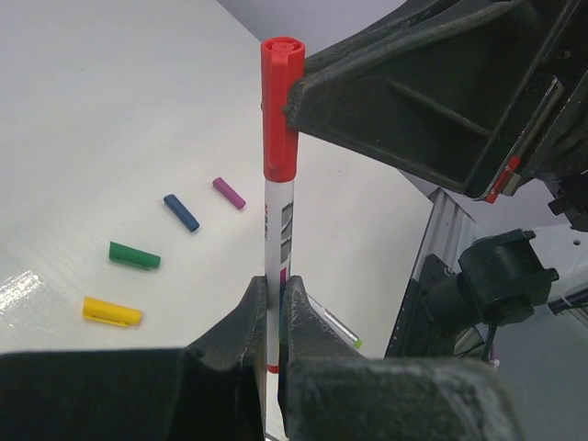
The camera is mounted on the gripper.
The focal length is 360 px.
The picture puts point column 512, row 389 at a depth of 47.5 centimeters.
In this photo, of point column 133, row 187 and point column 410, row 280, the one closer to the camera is point column 133, row 187.
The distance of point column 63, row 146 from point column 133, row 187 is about 6.9 centimeters.
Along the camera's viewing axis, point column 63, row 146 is 32.2 centimeters out.
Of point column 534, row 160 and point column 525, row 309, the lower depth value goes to point column 534, row 160.
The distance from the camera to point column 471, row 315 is 41.0 centimeters.
